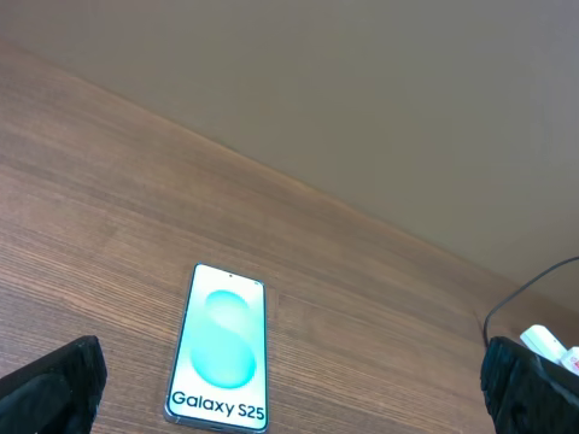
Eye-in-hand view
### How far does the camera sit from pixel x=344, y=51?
0.536 m.

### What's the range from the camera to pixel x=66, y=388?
0.081 m.

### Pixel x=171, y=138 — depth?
0.550 m.

